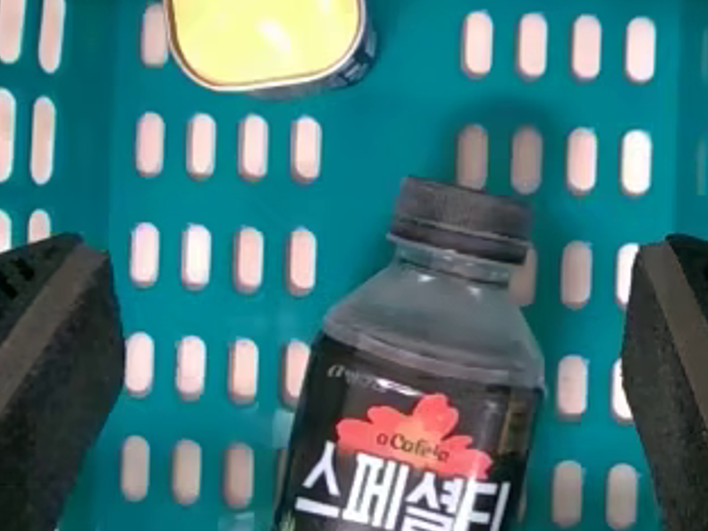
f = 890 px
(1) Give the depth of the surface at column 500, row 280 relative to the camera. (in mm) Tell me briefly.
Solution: Somewhere near 245 mm.
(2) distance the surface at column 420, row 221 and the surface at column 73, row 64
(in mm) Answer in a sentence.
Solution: I get 126 mm.
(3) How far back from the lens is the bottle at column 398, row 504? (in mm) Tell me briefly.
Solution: 230 mm.
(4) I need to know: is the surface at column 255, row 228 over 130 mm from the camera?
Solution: yes
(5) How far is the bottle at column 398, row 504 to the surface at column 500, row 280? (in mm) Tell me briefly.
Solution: roughly 65 mm
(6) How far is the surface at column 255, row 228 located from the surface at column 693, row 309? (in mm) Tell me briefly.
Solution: 216 mm or so.
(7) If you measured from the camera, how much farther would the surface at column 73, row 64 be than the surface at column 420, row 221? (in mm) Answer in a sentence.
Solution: That's about 41 mm.
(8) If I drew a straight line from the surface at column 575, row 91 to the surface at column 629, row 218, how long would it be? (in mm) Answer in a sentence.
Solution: That's roughly 46 mm.
